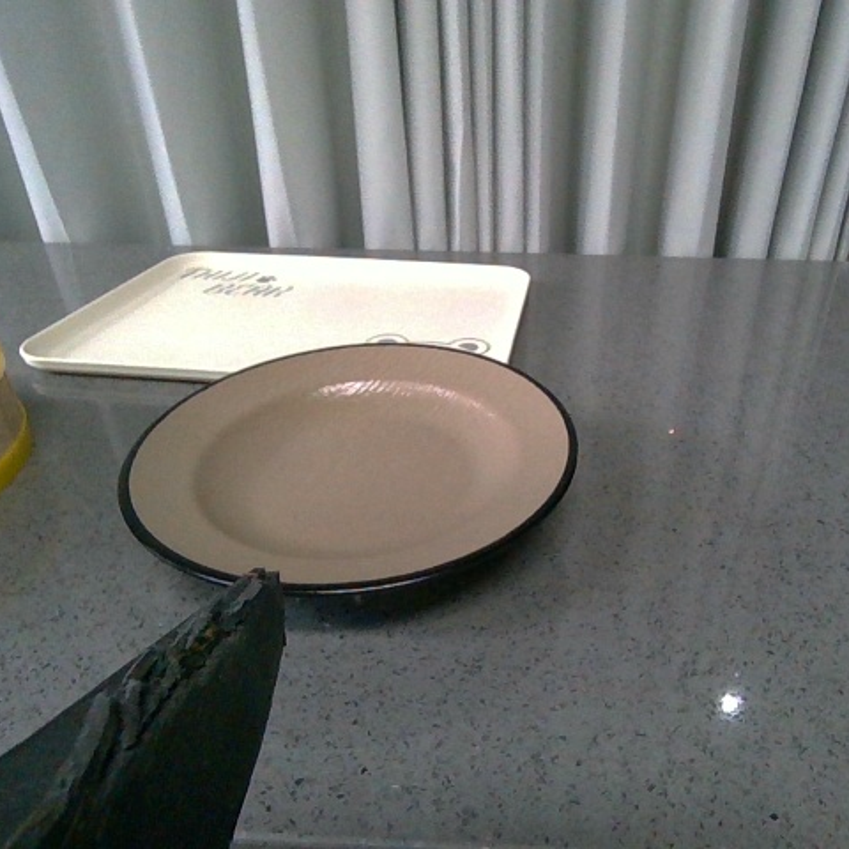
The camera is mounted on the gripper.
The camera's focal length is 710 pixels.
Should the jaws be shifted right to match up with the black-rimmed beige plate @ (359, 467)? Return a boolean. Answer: false
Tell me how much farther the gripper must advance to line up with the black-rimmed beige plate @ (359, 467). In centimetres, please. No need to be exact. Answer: 25 cm
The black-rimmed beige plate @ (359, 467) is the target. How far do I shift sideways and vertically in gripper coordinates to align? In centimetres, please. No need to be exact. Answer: left by 9 cm / down by 14 cm
